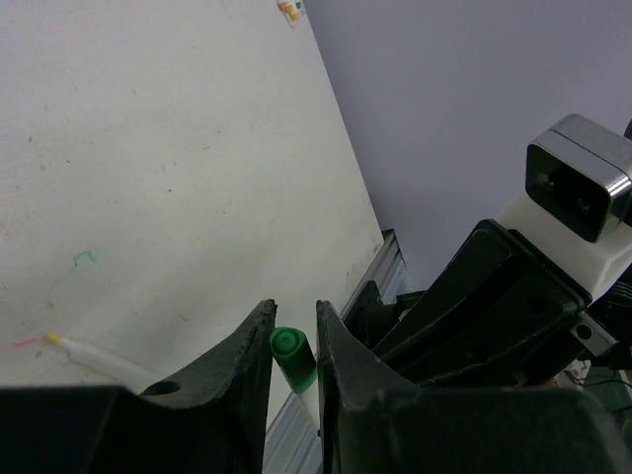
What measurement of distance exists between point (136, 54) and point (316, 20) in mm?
484

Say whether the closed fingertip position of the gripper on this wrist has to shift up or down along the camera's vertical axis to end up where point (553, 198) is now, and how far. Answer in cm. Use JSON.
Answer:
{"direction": "up", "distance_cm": 4.3}

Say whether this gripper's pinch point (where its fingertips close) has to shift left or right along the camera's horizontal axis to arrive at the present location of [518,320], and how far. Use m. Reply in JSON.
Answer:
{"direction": "right", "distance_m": 0.094}

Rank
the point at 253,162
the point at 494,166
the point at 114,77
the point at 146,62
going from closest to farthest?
the point at 114,77, the point at 146,62, the point at 253,162, the point at 494,166

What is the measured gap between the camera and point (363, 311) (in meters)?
0.579

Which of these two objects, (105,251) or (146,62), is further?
(146,62)

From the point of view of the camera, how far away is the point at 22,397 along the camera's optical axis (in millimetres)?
33

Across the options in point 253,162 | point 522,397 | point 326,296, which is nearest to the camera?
point 522,397

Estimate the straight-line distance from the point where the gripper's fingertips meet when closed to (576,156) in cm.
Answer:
12.2

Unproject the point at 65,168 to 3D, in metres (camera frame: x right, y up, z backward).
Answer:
(-0.174, 0.049, -0.258)

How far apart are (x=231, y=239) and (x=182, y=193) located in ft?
0.230

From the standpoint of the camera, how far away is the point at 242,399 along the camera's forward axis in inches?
2.78

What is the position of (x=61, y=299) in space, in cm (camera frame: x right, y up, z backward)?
(-16.4, -3.7, -23.9)

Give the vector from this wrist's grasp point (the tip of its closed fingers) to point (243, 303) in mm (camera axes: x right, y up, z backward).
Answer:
(-71, -39, -237)

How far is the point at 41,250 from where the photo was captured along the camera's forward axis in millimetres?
235

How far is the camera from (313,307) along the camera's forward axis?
0.500m

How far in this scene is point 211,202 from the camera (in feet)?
1.230

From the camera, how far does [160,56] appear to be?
1.156 feet

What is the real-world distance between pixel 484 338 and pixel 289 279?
0.313 m

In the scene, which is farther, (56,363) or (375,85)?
(375,85)

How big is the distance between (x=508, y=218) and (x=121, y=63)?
0.315 m

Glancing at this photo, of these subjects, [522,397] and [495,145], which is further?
[495,145]

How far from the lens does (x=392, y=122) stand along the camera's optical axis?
73.6 centimetres

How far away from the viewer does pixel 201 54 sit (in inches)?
15.91

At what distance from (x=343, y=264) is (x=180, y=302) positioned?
12.60 inches

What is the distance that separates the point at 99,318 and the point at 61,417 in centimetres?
26.3

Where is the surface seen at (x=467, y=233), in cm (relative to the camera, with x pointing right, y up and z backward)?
(28.9, 1.3, -76.4)
